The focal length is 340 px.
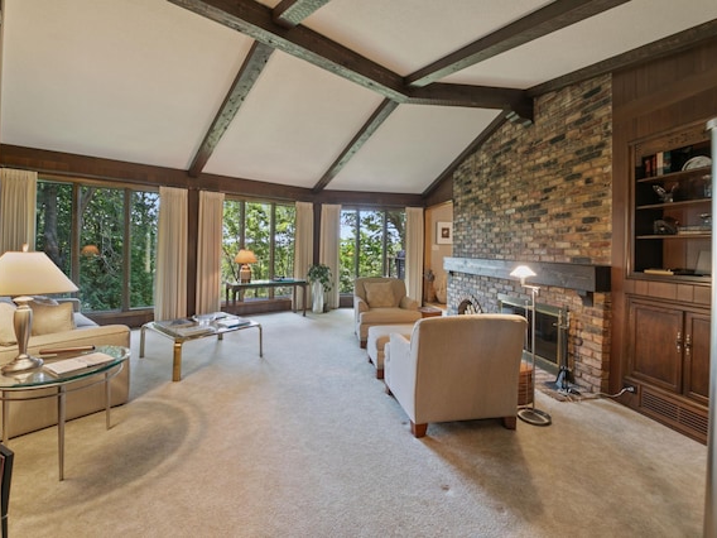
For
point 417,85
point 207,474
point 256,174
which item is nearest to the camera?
point 207,474

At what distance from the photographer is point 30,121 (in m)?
3.88

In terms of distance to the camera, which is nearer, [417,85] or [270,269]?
[417,85]

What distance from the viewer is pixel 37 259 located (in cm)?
184

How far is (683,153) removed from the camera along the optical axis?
107 inches

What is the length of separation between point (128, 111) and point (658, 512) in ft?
18.7

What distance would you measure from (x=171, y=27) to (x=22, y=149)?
2996mm

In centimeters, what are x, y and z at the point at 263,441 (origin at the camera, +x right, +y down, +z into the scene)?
(-64, 115, 226)

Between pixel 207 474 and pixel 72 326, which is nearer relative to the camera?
pixel 207 474

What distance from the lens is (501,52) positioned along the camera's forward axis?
3029mm

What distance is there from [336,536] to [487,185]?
15.4 feet

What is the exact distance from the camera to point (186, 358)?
3.85m

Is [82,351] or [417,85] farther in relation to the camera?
[417,85]

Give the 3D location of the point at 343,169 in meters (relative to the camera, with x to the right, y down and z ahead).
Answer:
(-0.28, -1.85, 6.36)

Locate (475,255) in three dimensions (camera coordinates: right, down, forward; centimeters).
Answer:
(178, -20, 528)

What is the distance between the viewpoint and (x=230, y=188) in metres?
6.01

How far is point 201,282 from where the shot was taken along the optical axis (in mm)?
5703

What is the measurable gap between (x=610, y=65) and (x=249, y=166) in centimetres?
487

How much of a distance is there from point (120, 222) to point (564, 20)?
594 cm

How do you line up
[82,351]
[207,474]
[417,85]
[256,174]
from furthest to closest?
[256,174], [417,85], [82,351], [207,474]

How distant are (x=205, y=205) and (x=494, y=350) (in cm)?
510

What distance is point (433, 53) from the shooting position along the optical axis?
330cm

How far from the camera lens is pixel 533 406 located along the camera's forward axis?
2.81 metres
